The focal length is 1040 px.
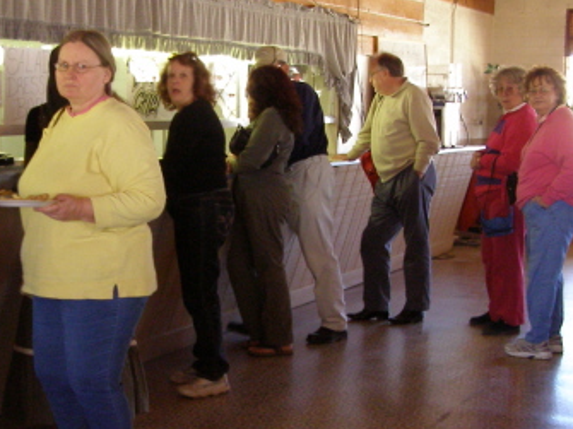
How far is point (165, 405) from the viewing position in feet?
15.6

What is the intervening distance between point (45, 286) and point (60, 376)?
0.35 meters

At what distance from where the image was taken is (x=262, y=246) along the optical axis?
5410 mm

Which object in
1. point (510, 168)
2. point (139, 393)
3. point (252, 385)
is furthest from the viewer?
point (510, 168)

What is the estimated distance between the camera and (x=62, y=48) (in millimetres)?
3286

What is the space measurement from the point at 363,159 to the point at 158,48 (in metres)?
1.49

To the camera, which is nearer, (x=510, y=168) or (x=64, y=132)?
(x=64, y=132)

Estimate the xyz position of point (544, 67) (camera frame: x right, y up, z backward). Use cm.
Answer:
(140, 80, -578)

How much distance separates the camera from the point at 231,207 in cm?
486

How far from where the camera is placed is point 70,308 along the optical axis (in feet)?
10.6

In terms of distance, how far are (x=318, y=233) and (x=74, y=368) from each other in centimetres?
291

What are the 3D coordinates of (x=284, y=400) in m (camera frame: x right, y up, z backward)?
(-0.01, -0.88, -4.87)

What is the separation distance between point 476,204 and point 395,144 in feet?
2.05

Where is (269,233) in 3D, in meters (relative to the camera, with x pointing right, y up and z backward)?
(-0.09, -0.10, -5.41)

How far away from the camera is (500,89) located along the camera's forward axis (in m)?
6.25

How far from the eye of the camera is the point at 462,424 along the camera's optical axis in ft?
15.1

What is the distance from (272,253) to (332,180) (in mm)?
836

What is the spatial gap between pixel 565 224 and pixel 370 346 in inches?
51.2

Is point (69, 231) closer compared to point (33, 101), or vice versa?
point (69, 231)

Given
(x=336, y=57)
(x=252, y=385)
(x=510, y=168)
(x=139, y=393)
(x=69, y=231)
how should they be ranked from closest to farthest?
1. (x=69, y=231)
2. (x=139, y=393)
3. (x=252, y=385)
4. (x=510, y=168)
5. (x=336, y=57)

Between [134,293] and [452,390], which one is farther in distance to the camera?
[452,390]

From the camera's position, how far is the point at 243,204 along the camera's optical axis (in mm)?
5420

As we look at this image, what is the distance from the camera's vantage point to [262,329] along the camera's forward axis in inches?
224
